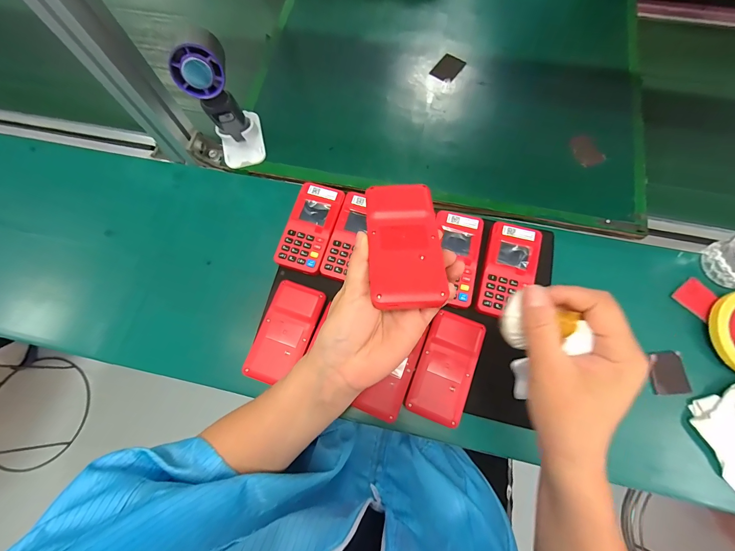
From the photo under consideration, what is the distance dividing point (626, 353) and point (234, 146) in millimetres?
519

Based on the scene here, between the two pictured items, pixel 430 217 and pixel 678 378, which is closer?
pixel 430 217

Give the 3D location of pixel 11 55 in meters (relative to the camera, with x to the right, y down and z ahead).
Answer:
(-0.847, -0.525, 0.776)

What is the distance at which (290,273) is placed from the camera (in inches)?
16.86

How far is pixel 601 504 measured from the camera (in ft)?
0.717

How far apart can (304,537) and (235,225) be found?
1.294 ft

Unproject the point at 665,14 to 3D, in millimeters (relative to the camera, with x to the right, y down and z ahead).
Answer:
(553, -484, 602)

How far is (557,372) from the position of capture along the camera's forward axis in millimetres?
213

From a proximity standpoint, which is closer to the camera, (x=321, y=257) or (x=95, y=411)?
(x=321, y=257)

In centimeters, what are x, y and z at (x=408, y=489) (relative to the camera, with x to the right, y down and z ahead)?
(4.6, 23.4, 35.3)

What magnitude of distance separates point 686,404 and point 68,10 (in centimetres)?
77.8

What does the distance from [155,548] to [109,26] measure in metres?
0.486

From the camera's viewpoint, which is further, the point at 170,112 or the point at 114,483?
the point at 170,112

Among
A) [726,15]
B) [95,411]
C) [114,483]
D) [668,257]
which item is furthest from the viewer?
[95,411]

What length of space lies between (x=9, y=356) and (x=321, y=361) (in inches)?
51.29

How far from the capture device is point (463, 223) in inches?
16.53

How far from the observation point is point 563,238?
0.449 m

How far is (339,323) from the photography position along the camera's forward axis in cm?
24.9

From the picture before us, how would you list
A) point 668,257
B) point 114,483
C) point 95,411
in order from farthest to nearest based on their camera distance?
point 95,411 > point 668,257 > point 114,483

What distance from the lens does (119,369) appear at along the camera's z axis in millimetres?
1075

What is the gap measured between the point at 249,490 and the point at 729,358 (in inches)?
21.11

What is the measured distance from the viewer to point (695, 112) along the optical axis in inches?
18.08

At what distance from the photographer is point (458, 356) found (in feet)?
1.231
